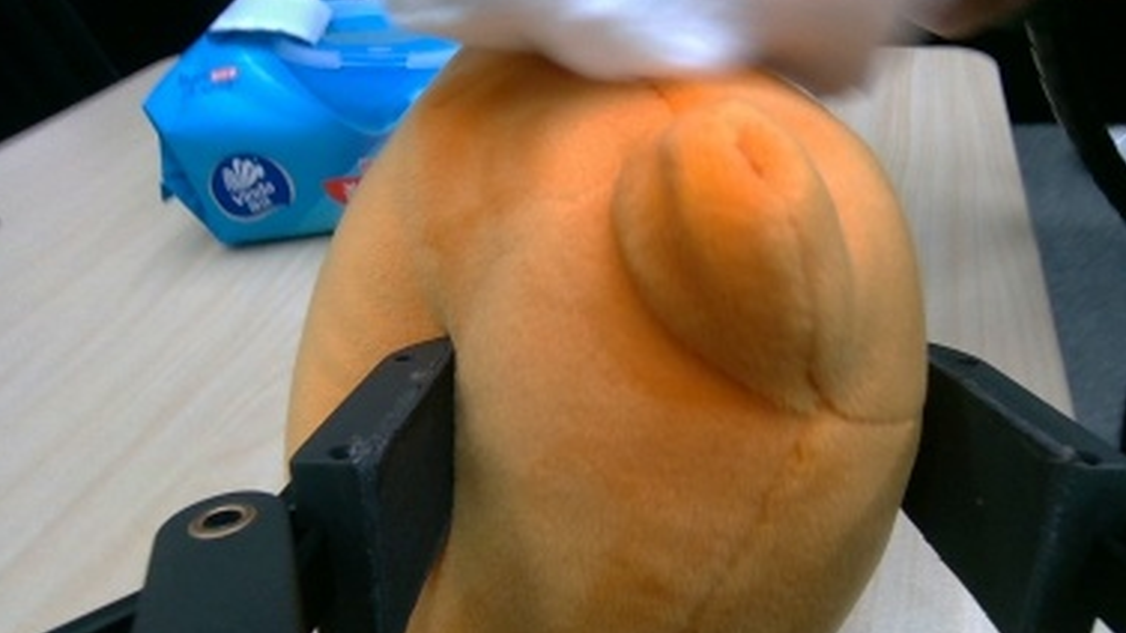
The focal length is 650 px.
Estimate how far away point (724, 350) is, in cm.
6.9
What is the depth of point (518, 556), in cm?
7.5
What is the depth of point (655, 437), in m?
0.07
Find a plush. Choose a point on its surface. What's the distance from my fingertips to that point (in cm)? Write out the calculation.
Where the fingertips would meet: pixel (673, 380), depth ≈ 11.4 cm
Plush: pixel (628, 368), depth ≈ 7.1 cm
Forward = object depth − fingertip depth = 7.1 − 11.4 = -4.3 cm
Right of the fingertips ≈ -0.8 cm
Down from the fingertips ≈ -0.4 cm
Distance = √(forward² + right² + down²) = √((-4.3)² + (-0.8)² + (-0.4)²) = 4.4 cm
